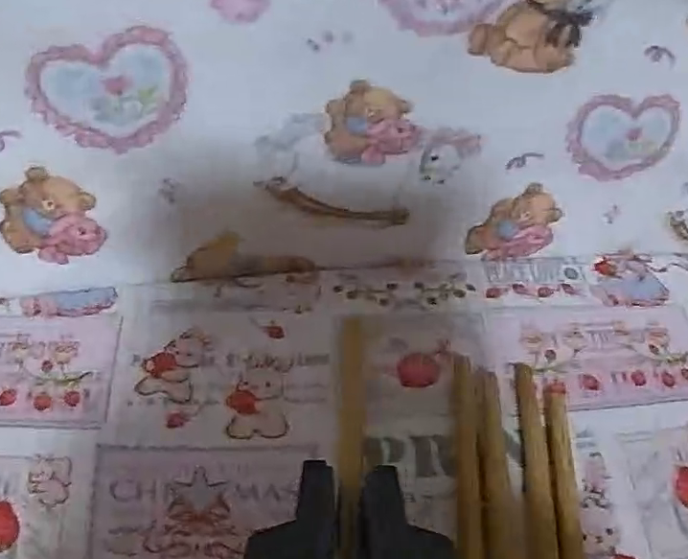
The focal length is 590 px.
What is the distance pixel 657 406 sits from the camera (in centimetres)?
14.9

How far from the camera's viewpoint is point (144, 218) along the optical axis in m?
0.148

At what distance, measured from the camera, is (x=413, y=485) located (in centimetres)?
13.1

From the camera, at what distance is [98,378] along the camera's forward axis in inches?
5.65

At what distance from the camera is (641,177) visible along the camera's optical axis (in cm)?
16.2

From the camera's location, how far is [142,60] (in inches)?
4.46

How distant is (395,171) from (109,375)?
3.59 inches

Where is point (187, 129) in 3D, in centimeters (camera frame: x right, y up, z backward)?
(-3.6, 3.5, -12.9)

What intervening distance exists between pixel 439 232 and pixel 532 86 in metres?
0.052

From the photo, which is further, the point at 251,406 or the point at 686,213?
the point at 686,213

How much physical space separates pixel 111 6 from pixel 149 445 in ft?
0.327

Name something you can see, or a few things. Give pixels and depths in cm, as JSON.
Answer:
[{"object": "tablecloth", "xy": [152, 170], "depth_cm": 13.7}]

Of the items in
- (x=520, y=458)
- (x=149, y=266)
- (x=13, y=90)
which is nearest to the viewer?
(x=13, y=90)

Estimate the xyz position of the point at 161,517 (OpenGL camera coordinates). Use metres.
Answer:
(-0.041, -0.053, -0.121)

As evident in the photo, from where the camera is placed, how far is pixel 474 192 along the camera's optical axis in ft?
0.520

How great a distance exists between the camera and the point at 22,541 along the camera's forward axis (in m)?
0.112

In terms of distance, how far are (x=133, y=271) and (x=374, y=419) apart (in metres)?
0.079

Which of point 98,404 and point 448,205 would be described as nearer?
point 98,404
